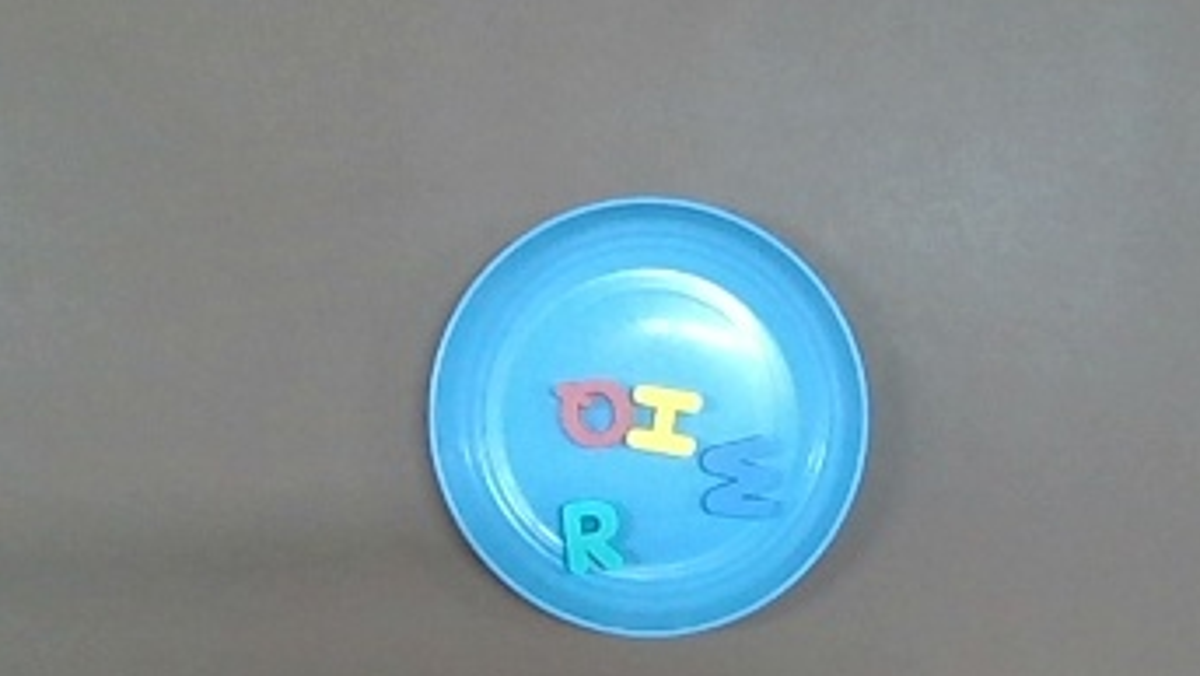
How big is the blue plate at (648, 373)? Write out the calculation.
Actual span: about 19.7 cm
Edge pixels: (648, 201), (648, 635)
Span in pixels = 635 - 201 = 434 px
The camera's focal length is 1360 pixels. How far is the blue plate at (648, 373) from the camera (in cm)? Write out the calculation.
Distance from the camera = focal length * actual span / span in pixels = 1360 * 19.7 / 434 = 61.7 cm
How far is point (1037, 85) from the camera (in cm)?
61.9
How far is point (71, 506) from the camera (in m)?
0.633
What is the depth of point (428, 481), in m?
0.636
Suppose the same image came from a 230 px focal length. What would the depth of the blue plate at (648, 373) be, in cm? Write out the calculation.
Distance from the camera = focal length * actual span / span in pixels = 230 * 19.7 / 434 = 10.4 cm
